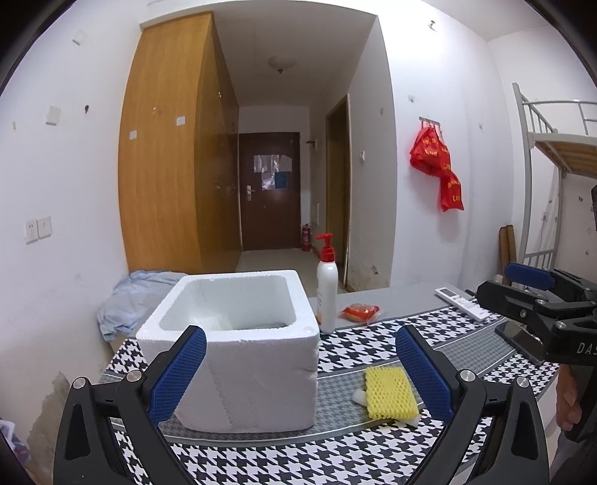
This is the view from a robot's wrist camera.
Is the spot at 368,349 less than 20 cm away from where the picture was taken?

no

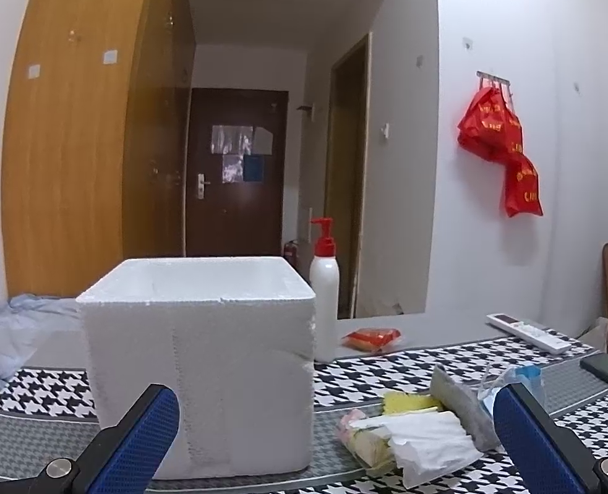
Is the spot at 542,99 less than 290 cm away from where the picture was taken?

yes

